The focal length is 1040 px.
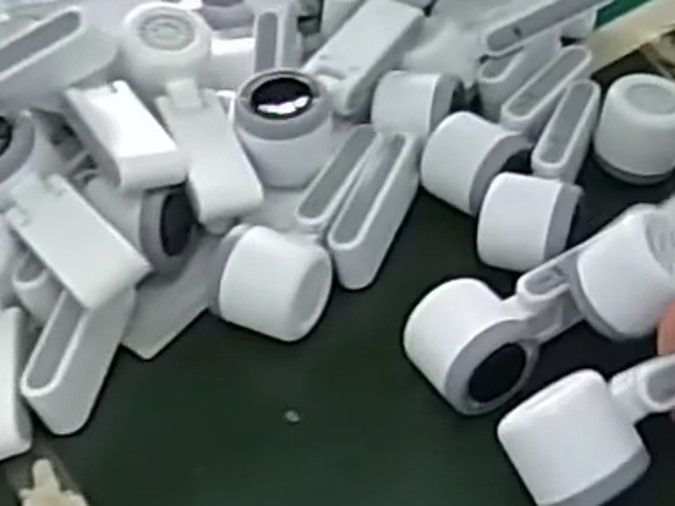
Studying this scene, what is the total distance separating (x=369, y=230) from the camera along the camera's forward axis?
2.061ft

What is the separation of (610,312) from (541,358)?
55 mm

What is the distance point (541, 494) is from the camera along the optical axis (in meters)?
0.489

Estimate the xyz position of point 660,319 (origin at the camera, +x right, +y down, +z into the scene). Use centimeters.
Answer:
(16.3, 3.4, 51.0)

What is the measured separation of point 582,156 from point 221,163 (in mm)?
239

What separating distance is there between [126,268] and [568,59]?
1.117 feet

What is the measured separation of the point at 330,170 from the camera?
65.7cm

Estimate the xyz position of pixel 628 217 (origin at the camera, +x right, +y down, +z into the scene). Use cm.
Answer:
(15.3, -1.9, 53.4)

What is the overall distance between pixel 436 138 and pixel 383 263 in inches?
3.43

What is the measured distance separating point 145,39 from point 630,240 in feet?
1.129

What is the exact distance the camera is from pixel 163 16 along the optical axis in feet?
2.276

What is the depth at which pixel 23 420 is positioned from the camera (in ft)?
1.853

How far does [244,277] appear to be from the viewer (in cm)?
58.8

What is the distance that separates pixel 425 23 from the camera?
729mm

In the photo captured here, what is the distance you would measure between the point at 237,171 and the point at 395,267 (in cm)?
11.3

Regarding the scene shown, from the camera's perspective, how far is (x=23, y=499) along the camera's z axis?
1.828 ft

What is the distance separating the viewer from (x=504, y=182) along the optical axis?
2.004 feet

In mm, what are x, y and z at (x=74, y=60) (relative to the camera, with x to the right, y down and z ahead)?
(-157, -116, 658)
